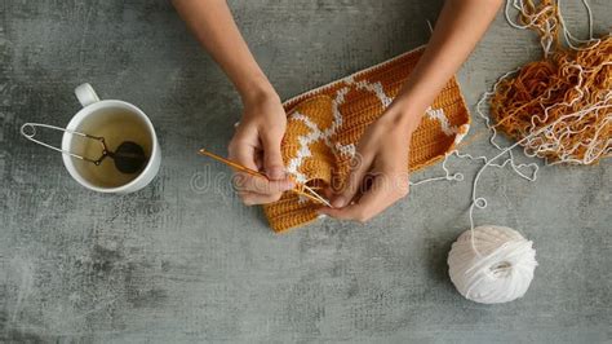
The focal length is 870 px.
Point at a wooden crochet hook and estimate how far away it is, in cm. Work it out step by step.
Location: (264, 176)
Edges: (199, 150), (331, 204)
Apparent size = √((331 − 199)² + (204 − 150)²) = 143 px
True size ≈ 13.6 cm
Depth = focal length × true size / apparent size = 870 × 13.6 / 143 = 82.7 cm
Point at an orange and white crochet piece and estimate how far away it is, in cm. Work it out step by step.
Location: (346, 124)
Edges: (264, 207), (455, 80)
Apparent size = √((455 − 264)² + (207 − 80)²) = 229 px
True size ≈ 23.3 cm
Depth = focal length × true size / apparent size = 870 × 23.3 / 229 = 88.5 cm
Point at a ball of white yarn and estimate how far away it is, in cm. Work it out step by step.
Location: (492, 264)
Edges: (448, 264), (536, 264)
Apparent size = 536 − 448 = 88 px
True size ≈ 8.5 cm
Depth = focal length × true size / apparent size = 870 × 8.5 / 88 = 84.0 cm
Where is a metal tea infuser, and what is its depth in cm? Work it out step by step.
Location: (120, 155)
Edges: (21, 128), (146, 162)
Apparent size = √((146 − 21)² + (162 − 128)²) = 130 px
True size ≈ 12.4 cm
Depth = focal length × true size / apparent size = 870 × 12.4 / 130 = 83.0 cm
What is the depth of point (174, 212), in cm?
87.6
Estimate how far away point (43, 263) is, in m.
0.864
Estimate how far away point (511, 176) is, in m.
0.898
